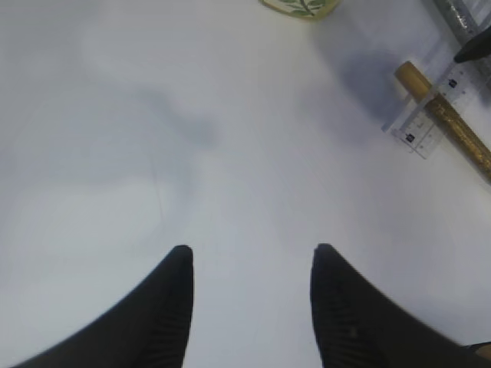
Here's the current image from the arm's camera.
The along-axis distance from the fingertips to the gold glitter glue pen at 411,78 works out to 165 millimetres.
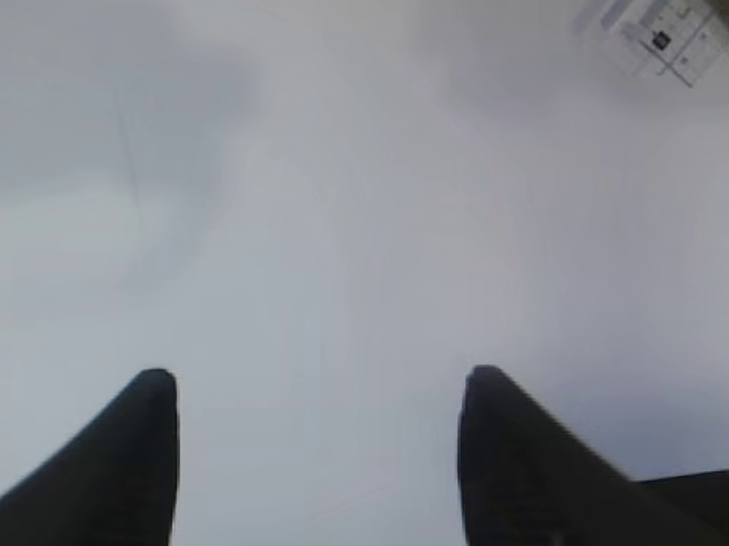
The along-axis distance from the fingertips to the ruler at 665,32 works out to 166 millimetres.
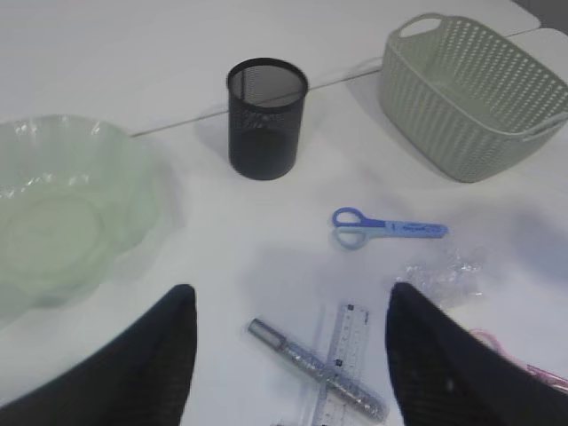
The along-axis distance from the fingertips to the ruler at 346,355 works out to 193 millimetres.
